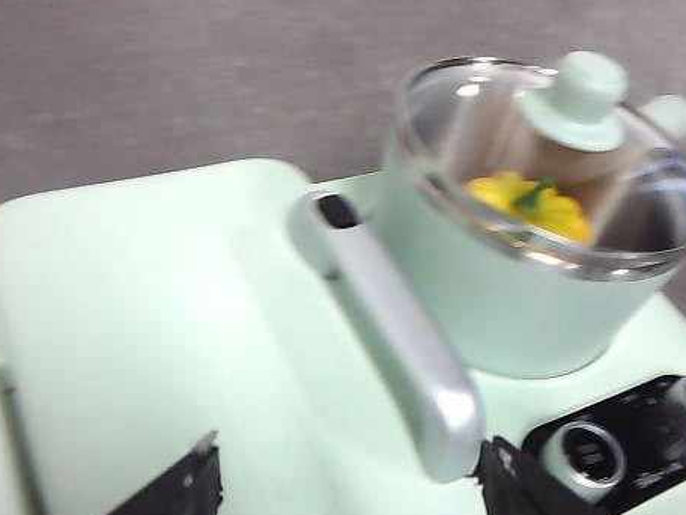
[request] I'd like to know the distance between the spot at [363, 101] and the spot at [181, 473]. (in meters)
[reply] 0.511 meters
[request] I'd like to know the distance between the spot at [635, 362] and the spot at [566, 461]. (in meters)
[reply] 0.102 meters
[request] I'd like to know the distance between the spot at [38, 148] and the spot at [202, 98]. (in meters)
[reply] 0.131 meters
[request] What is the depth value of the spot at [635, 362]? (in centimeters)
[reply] 36.8 centimeters
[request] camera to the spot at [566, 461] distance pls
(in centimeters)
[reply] 29.4 centimeters
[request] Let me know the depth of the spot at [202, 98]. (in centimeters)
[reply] 54.8 centimeters
